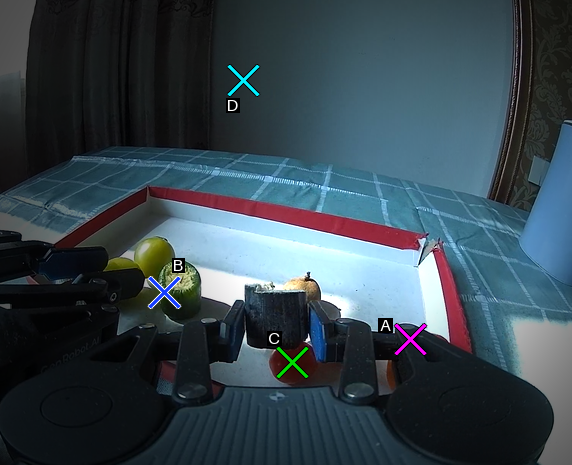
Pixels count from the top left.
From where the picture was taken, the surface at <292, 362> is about 14 cm away.
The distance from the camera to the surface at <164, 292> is 17 cm.
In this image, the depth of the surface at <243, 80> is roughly 110 cm.
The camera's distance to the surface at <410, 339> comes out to 8 cm.
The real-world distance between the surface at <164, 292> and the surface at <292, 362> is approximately 9 cm.
